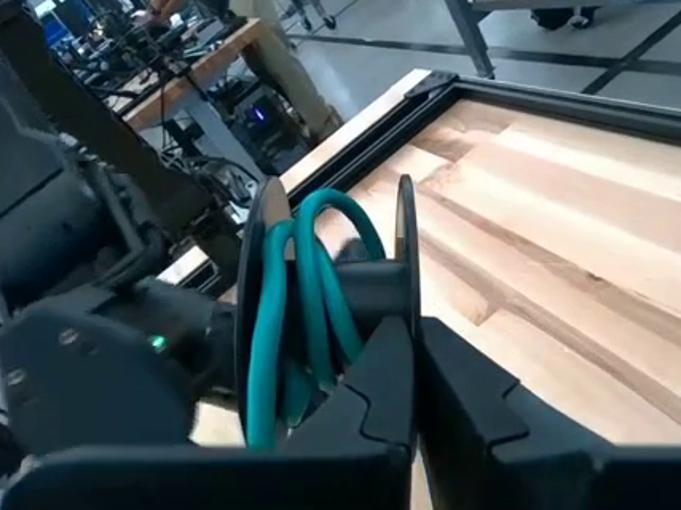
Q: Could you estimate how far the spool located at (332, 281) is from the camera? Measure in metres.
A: 0.115
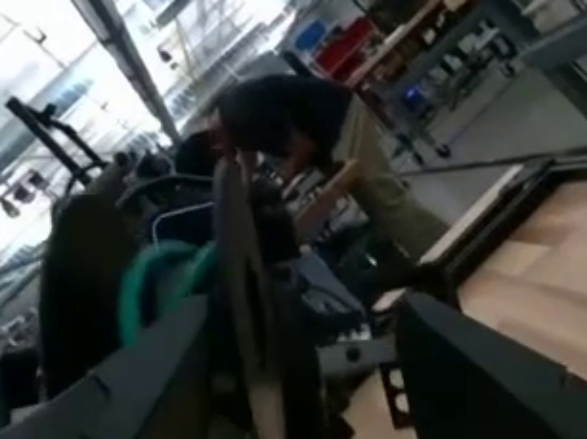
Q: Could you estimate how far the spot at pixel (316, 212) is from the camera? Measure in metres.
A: 2.229
